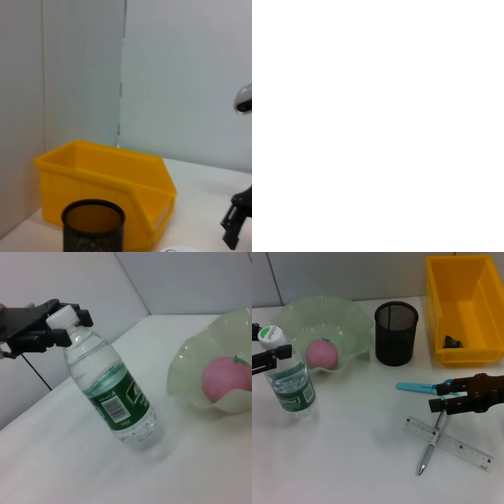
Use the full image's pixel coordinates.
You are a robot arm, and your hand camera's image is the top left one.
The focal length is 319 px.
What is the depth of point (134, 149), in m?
0.980
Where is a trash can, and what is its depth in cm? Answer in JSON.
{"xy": [93, 239], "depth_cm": 37.9}
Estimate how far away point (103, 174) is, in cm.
63.4
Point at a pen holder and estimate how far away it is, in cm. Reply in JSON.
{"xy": [93, 226], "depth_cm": 45.9}
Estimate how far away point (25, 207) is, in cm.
58.9
